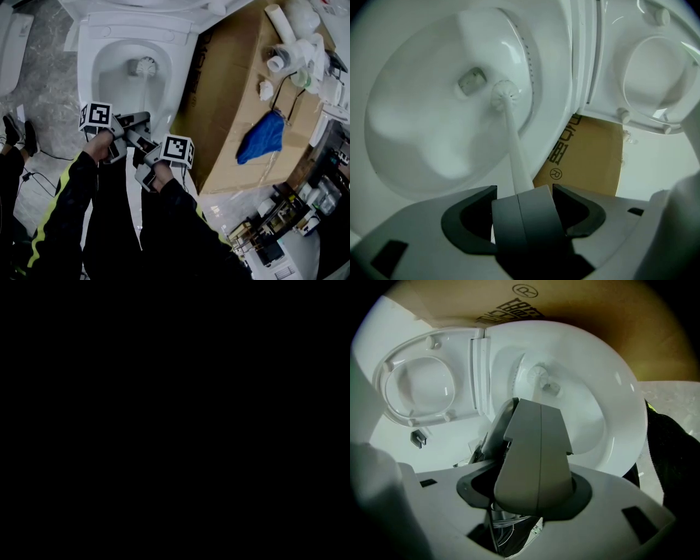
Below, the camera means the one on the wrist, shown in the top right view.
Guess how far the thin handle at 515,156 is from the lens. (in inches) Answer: roughly 4 in
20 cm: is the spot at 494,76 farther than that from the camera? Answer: yes
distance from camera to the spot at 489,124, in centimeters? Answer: roughly 28 cm
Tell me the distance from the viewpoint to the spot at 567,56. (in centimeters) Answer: roughly 14 cm
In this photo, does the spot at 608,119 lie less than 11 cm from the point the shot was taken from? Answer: no
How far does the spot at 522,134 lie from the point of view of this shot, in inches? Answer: roughly 10 in
